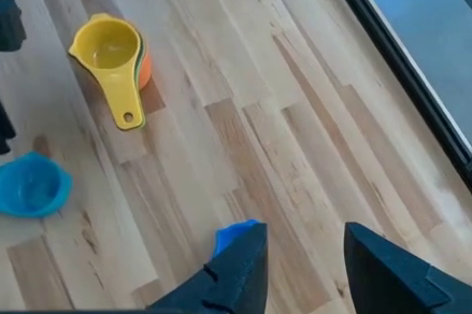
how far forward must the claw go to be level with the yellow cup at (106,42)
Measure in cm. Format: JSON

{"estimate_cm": 36.0}

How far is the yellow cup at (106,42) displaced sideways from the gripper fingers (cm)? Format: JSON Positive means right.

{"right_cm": -22.0}

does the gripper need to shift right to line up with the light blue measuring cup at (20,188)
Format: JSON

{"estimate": false}

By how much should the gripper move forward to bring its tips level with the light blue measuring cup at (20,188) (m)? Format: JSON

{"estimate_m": 0.259}

